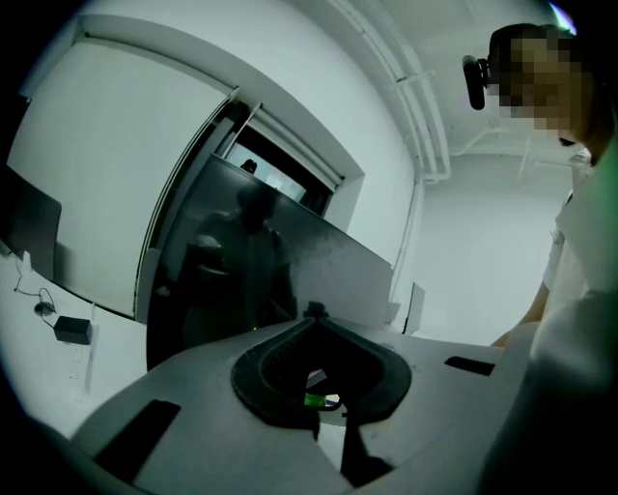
[INFO] the point at x=446, y=278 / the screen at x=241, y=262 distance: 1.99 m
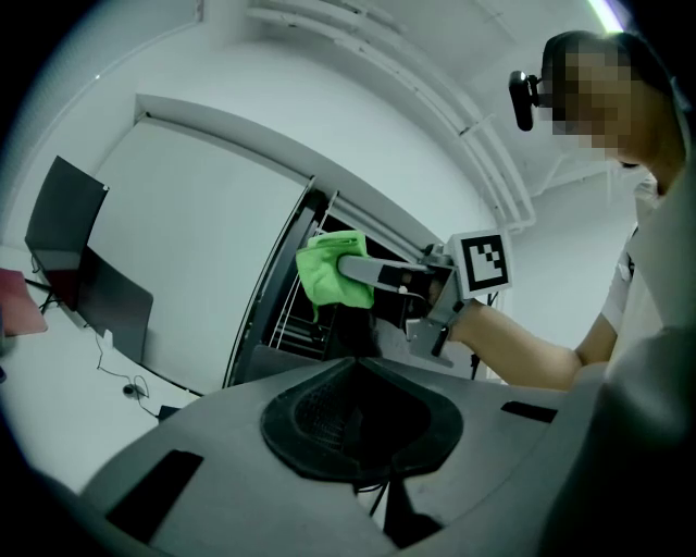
[INFO] the point at x=226, y=265 / the cloth at x=325, y=272 distance: 0.61 m
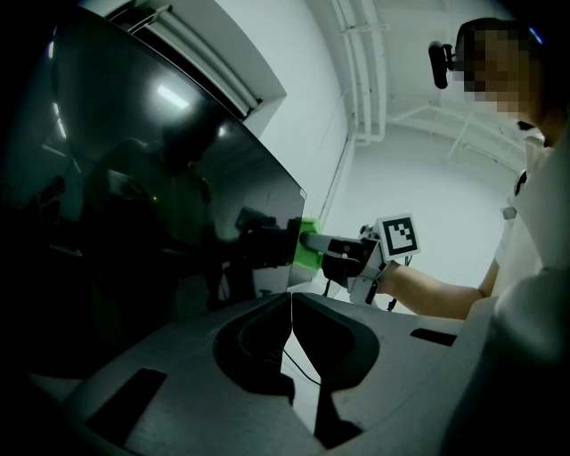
[INFO] the cloth at x=308, y=256 / the point at x=295, y=272 distance: 0.82 m
